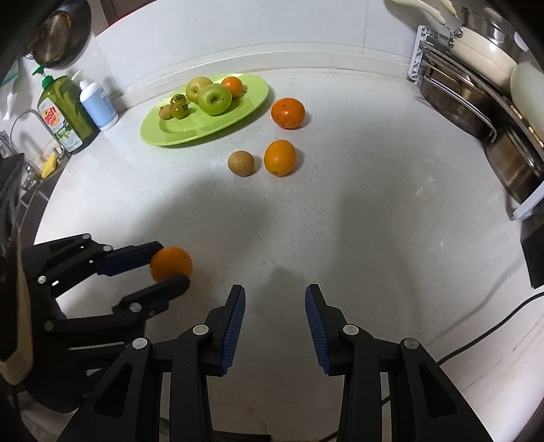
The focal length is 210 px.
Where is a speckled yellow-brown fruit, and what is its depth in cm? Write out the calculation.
Pixel: (240, 163)
Edge pixels: (227, 163), (254, 163)
Size in the image = 254 − 227 = 27 px
True size ≈ 2.7 cm
Distance = focal length × true size ÷ size in the image = 210 × 2.7 ÷ 27 = 21.0 cm
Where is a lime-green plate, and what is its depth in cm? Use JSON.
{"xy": [155, 131], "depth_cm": 25.9}
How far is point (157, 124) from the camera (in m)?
0.271
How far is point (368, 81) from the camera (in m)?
0.313
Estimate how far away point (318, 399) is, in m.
0.121
